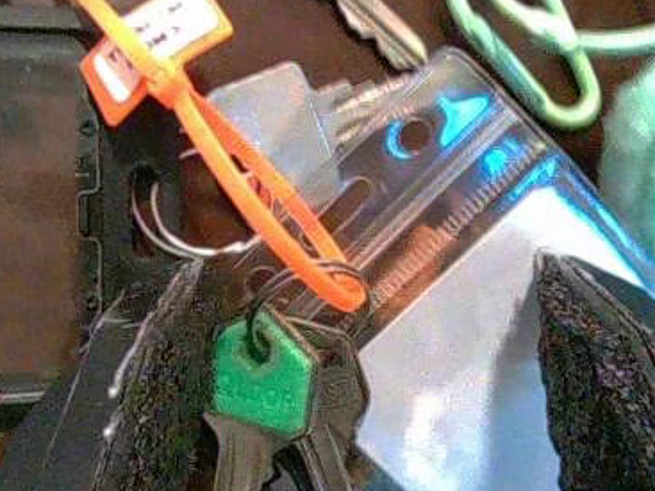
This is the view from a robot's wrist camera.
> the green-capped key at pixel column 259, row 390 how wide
1.6 cm.
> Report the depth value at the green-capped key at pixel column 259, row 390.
10.9 cm.
